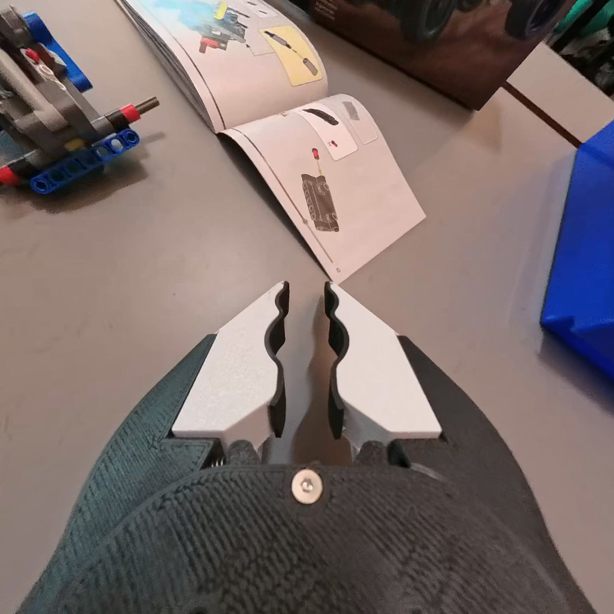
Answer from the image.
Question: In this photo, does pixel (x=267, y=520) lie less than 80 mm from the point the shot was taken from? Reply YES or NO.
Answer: YES.

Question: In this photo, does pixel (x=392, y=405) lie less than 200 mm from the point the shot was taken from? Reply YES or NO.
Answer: YES.

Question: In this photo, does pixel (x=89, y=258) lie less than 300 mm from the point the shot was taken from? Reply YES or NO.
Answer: YES.

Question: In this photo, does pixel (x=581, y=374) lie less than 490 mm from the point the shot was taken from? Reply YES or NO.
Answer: YES.

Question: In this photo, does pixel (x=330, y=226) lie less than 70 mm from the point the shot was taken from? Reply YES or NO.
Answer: NO.

